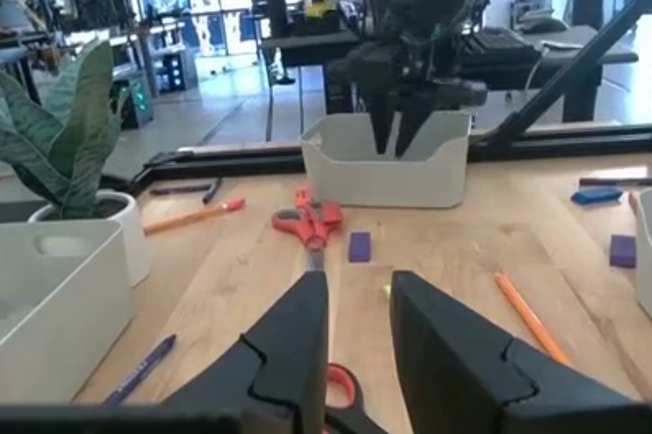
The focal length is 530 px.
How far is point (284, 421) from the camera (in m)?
0.05
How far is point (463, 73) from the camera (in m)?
1.09
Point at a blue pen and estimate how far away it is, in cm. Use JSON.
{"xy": [133, 380], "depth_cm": 36.5}
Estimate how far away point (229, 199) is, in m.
0.69
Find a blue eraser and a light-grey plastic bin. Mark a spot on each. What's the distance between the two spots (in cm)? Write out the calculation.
Blue eraser: at (600, 194), depth ~ 57.7 cm
Light-grey plastic bin: at (357, 176), depth ~ 58.9 cm
Offset in the image plane ~ 26.5 cm
Depth offset = 58.9 - 57.7 = 1.2 cm
Total distance = sqrt(offset in the image plane**2 + depth offset**2) = sqrt(26.5**2 + 1.2**2) = 26.5 cm
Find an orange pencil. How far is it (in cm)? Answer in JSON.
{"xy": [542, 334], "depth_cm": 36.7}
